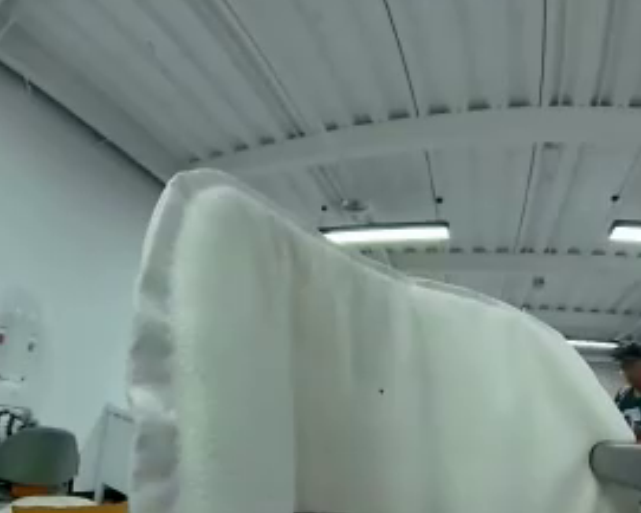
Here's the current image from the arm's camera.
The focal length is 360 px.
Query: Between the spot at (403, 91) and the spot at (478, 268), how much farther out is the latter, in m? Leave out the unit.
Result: 1.50
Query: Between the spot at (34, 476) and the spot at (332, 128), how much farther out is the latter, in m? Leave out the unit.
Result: 1.49
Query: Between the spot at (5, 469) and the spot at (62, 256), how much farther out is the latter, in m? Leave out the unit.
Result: 1.15
